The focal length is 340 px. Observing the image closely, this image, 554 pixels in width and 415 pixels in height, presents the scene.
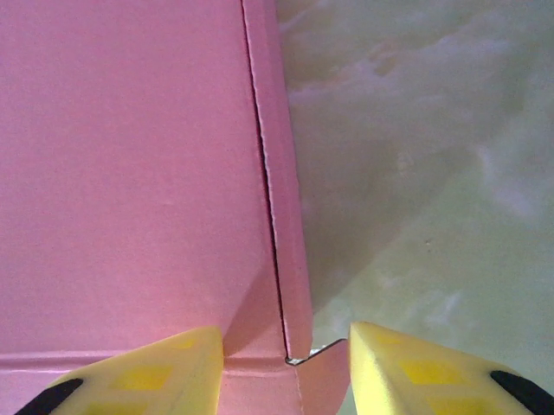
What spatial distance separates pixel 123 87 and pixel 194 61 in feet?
0.094

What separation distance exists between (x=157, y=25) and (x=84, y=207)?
71 mm

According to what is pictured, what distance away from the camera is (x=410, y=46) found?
104 mm

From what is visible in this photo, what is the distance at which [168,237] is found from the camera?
118 mm

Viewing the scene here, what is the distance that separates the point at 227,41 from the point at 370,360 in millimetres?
106

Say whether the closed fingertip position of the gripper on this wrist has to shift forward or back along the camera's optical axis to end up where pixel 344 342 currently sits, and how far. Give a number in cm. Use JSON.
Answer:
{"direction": "forward", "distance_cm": 2.3}

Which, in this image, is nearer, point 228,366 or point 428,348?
point 428,348

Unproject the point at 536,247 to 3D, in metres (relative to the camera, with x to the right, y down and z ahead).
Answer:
(0.079, 0.012, 0.103)

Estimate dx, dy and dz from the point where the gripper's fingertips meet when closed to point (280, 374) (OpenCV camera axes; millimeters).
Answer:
(-2, 17, 14)

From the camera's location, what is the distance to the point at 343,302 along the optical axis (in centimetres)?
11.6

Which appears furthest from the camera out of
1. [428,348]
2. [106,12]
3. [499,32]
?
[106,12]

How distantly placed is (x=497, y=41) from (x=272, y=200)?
0.083m

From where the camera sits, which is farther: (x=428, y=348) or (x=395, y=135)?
(x=395, y=135)

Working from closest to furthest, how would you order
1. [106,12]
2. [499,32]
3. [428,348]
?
[428,348], [499,32], [106,12]

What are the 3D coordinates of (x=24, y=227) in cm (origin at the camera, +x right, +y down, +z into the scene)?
(-9.9, 0.8, 13.0)

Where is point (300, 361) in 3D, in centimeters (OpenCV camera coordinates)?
(0.7, 5.0, 10.9)

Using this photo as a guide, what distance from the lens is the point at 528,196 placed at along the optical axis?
0.102 meters

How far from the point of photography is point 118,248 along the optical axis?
4.82 inches

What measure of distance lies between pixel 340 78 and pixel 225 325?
0.090 m

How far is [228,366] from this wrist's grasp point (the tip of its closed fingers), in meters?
0.029

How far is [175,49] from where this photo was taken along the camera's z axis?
0.387 ft

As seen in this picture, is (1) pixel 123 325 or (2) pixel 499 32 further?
(1) pixel 123 325

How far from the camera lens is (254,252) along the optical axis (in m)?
0.112

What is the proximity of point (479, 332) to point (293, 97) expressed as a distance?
9.8cm

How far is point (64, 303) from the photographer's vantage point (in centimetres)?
12.5

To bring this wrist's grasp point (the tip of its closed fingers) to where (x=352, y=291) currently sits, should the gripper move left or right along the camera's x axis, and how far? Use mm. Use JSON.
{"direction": "right", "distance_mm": 23}

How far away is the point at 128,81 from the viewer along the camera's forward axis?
0.122m
